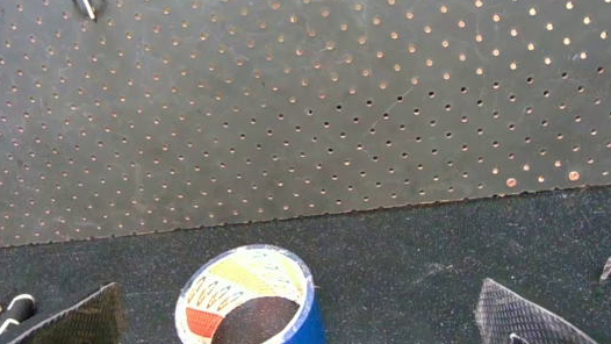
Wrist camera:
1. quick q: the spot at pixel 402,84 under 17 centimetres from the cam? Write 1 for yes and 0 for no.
0
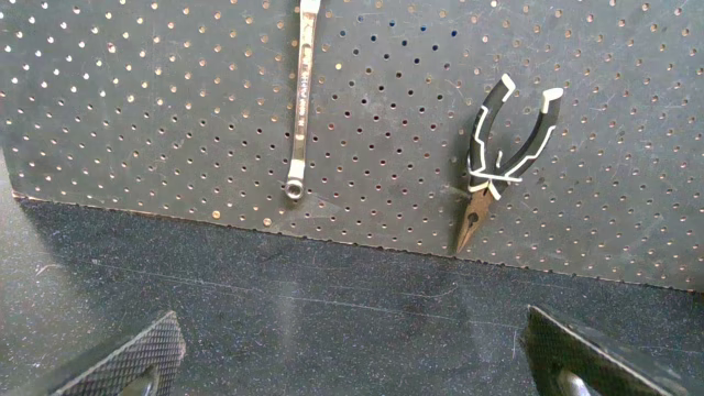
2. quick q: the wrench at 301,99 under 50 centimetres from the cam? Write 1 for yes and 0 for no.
1
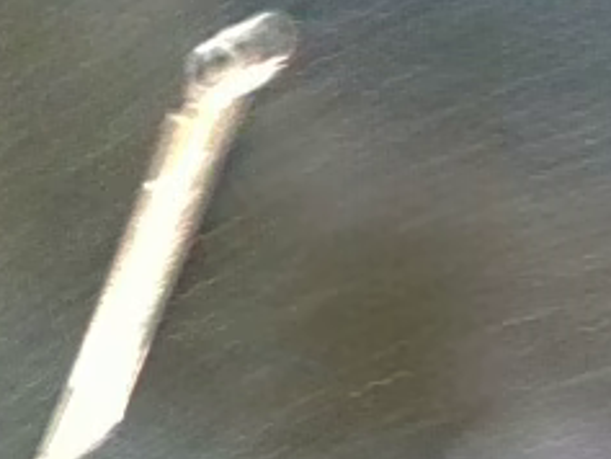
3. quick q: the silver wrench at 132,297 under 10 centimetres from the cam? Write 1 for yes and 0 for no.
0
